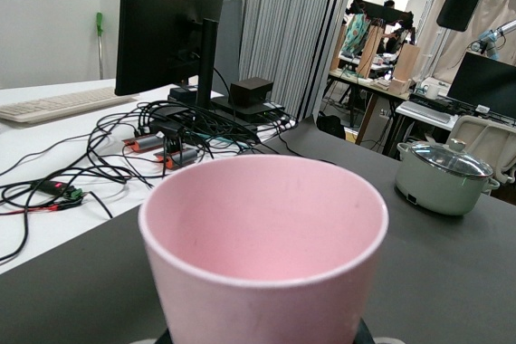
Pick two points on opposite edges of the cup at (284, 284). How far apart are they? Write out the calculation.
Actual span: about 5.4 cm
Endpoints: (155, 284), (367, 284)
Span in the image = 367 - 155 = 212 px
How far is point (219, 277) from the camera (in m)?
0.07
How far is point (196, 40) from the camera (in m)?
1.01
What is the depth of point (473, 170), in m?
0.94
